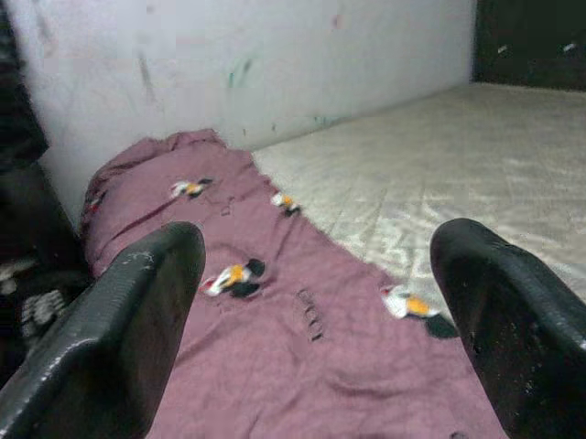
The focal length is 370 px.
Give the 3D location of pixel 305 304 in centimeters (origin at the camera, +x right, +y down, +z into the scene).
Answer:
(1.7, 13.8, 60.1)

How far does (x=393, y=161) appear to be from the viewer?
3.649ft

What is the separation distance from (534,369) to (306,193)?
966mm

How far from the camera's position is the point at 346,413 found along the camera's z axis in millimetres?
433

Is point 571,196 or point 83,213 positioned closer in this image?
point 571,196

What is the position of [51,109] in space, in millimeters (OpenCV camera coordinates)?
(-724, -326, 1107)

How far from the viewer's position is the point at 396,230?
798 millimetres

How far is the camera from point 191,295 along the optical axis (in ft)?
0.318

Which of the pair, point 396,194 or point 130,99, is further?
point 130,99

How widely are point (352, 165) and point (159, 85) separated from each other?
679 millimetres

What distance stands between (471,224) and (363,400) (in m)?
0.418

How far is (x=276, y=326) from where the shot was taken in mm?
577

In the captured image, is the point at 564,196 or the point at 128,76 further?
the point at 128,76

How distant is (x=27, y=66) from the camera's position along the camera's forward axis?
1.049 meters

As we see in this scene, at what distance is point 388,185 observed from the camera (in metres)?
0.984

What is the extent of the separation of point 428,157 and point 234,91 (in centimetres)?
70.7

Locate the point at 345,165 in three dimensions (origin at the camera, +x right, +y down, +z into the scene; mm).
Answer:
(156, -161, 1145)

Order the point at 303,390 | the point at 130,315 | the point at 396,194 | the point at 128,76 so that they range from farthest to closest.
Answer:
the point at 128,76
the point at 396,194
the point at 303,390
the point at 130,315

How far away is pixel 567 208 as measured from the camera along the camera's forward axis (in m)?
0.762

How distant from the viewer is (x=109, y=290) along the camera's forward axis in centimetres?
6.5

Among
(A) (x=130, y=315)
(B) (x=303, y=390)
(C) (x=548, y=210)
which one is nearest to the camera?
(A) (x=130, y=315)

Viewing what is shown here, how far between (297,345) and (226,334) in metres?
0.115

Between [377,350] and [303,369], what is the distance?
0.106 meters
